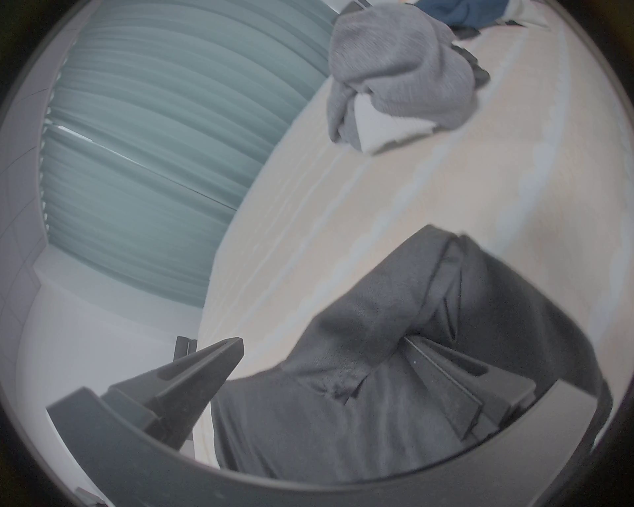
Operator: depth of pixel (315,116)
Measure in inches. A rough figure will do.
Robot: 18 inches
Operator: Please give distance of pixel (315,116) from pixel (223,217). Measure in inches. A rough figure will do.
Robot: 47 inches
Operator: Order pixel (169,271) and pixel (357,365) by distance to the camera: which is closest?
Robot: pixel (357,365)
Operator: Determine whether pixel (455,163) is located at a distance greater than 9 inches from the camera. (yes/no)
Robot: no
Operator: Work out how far pixel (172,333) is from the camera's viewpoint. Measure in inches. A rough figure will do.
Robot: 64 inches
Operator: How far is pixel (458,142) from me, looking through this camera, in inches? A rough figure will do.
Robot: 4 inches
Operator: What's the distance to pixel (223,217) from the camera position, in inches? A rough figure will do.
Robot: 53 inches
Operator: How far is pixel (169,271) located from pixel (458,142), in inches? A rough figure will do.
Robot: 90 inches
